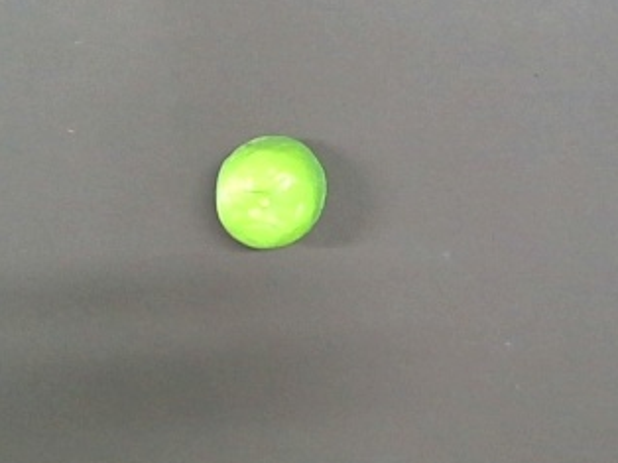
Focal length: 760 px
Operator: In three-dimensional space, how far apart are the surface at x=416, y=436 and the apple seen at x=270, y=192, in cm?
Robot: 24.7 cm.
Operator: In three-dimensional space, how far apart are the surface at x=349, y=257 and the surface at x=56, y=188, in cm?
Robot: 22.5 cm.
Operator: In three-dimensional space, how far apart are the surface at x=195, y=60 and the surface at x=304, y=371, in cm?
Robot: 25.0 cm.
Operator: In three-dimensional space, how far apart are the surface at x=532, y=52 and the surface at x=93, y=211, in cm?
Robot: 34.2 cm.
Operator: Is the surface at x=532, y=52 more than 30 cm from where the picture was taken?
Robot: Yes.
